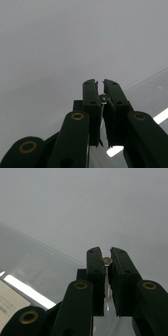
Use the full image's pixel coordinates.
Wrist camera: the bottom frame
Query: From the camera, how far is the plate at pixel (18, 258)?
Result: Maybe 17.5 centimetres.
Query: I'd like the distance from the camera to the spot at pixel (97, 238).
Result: The camera is 16.2 centimetres from the spot at pixel (97, 238).
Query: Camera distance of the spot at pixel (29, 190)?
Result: Somewhere near 21.0 centimetres.
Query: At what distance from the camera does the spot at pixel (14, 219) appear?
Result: 19.7 centimetres or so.
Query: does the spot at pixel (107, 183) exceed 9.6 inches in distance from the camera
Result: No
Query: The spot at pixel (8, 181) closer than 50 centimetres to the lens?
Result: Yes
